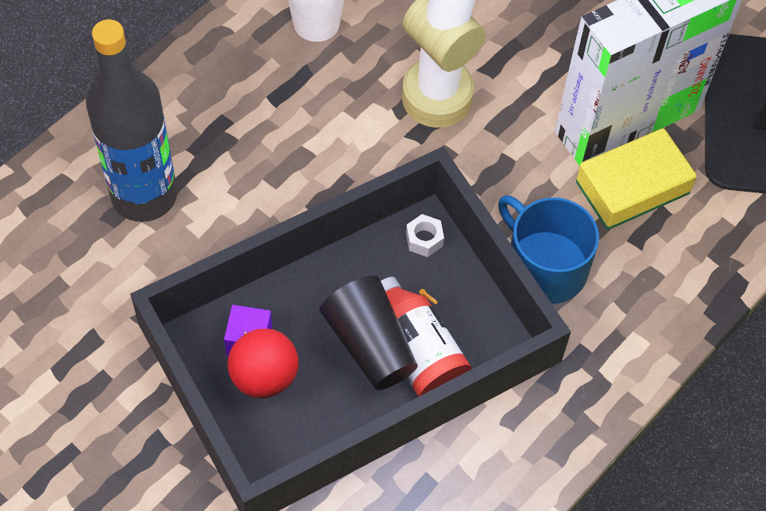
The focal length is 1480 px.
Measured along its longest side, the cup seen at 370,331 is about 0.1 m.
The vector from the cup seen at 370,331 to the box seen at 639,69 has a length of 0.4 m.
